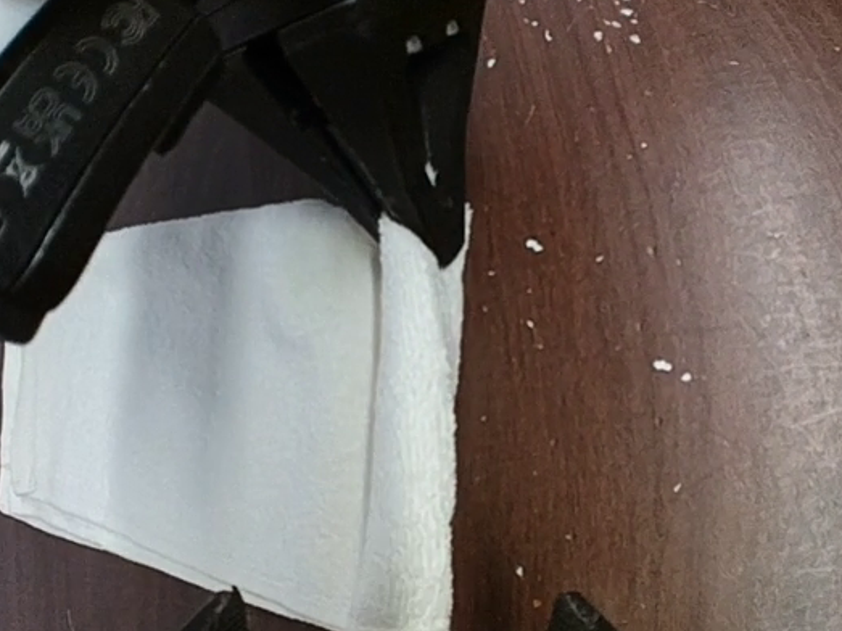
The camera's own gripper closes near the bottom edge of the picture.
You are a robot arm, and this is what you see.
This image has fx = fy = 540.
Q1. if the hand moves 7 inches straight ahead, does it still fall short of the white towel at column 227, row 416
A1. No.

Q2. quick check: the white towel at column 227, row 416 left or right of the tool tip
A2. Left.

